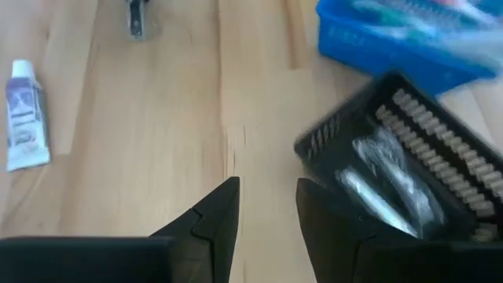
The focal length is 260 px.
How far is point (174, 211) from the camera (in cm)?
21.5
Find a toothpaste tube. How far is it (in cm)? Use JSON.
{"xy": [28, 153], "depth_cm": 22.4}
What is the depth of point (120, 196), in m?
0.218
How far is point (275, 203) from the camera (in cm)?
21.8
